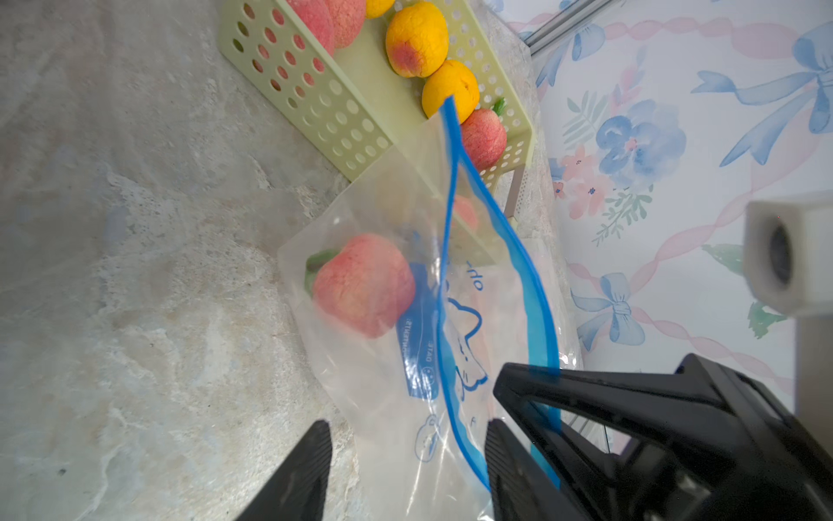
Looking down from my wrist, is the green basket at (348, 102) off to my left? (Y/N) Y.
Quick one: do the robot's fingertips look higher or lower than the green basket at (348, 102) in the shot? Lower.
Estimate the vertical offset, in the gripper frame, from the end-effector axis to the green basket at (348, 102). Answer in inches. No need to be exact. 4 inches up.
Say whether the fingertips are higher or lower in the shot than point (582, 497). Higher.
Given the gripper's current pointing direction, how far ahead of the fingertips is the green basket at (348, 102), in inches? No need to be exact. Approximately 6 inches.
